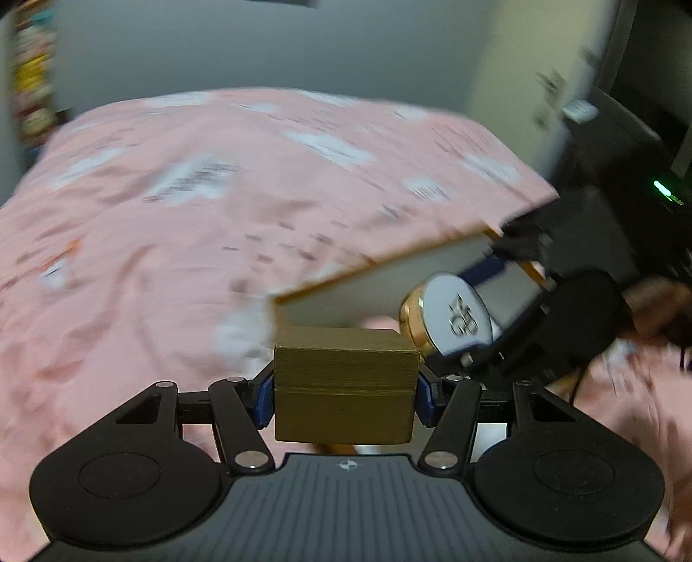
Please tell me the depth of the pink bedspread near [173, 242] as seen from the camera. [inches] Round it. 16 in
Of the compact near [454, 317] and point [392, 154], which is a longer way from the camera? point [392, 154]
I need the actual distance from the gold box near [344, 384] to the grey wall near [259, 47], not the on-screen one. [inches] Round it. 81 in
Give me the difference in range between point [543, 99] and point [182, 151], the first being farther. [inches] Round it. 45 in
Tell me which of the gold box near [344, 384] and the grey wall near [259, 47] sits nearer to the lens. the gold box
